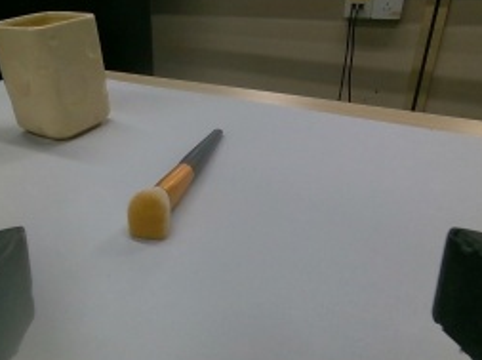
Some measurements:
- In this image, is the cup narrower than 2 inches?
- Nope
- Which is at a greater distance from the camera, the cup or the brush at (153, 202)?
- The cup
